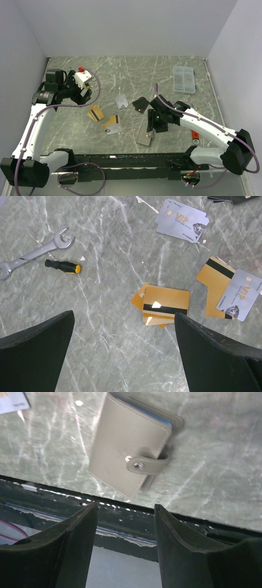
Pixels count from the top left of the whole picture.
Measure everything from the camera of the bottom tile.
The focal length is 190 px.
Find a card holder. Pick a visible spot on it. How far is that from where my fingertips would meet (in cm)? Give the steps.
Where the fingertips would meet: pixel (124, 506), depth ≈ 14.9 cm
Card holder: pixel (123, 443), depth ≈ 20.1 cm
Forward = object depth − fingertip depth = 20.1 − 14.9 = 5.2 cm
Right of the fingertips ≈ -0.4 cm
Down from the fingertips ≈ -6.0 cm
Straight-line distance = √(forward² + right² + down²) = √(5.2² + (-0.4)² + (-6.0)²) = 7.9 cm
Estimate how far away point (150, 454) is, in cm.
19.7
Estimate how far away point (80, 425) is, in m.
0.223
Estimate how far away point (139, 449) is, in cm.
19.7
